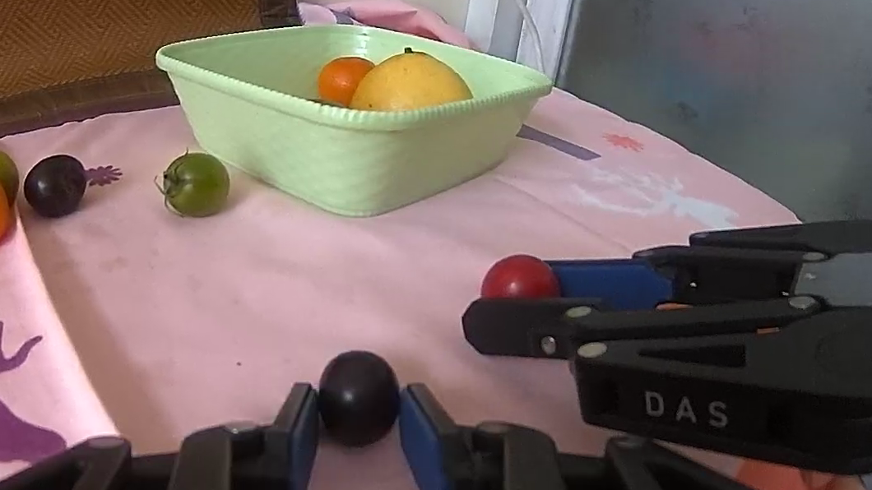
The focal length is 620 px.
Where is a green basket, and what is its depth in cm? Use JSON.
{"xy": [351, 169], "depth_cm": 25.3}
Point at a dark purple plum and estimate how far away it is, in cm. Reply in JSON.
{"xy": [359, 397], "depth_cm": 15.2}
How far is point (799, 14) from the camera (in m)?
0.396
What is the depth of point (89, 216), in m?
0.252
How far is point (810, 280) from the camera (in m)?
0.135
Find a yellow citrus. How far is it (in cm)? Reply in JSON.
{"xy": [410, 83], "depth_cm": 28.7}
